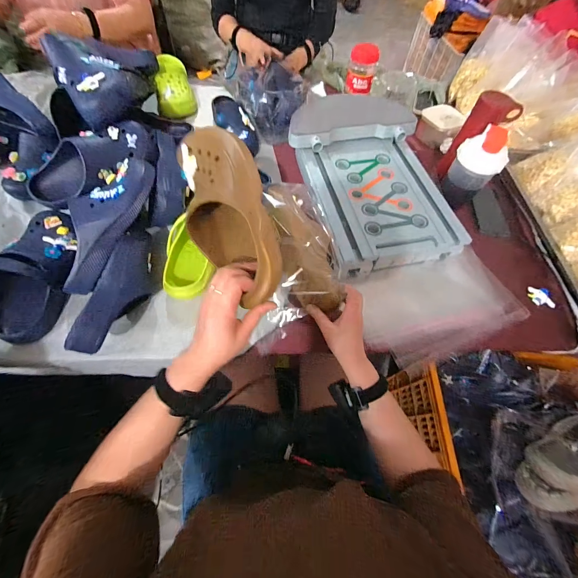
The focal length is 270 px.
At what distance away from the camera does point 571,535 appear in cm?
56.6

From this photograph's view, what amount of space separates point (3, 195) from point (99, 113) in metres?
0.365

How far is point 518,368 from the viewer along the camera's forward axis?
0.664 metres

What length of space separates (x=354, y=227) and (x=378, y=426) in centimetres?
39.2

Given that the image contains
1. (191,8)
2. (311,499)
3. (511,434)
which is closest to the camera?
(311,499)

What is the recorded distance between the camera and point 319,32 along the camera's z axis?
3.477ft

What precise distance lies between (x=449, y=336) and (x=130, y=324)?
2.126ft

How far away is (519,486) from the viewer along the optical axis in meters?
0.585

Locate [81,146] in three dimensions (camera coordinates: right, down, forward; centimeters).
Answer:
(-40.8, -27.9, 52.9)

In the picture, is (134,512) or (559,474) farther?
(559,474)

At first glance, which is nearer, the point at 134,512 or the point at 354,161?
the point at 134,512

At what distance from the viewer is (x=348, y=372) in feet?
1.463

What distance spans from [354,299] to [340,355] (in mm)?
101

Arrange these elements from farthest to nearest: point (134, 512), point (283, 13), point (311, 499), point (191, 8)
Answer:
point (191, 8) > point (283, 13) > point (311, 499) > point (134, 512)

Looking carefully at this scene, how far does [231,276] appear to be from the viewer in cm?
30.8

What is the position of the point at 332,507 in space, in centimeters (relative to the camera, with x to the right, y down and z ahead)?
(6.4, 32.5, 40.1)

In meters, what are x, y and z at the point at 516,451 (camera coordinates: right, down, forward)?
(0.505, 0.361, 0.598)

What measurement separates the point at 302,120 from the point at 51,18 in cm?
79.4

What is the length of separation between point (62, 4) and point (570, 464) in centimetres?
191.0

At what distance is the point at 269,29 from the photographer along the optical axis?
41.01 inches

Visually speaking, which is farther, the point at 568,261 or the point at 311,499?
the point at 568,261

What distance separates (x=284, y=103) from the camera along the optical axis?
744mm

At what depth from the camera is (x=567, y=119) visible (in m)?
0.714
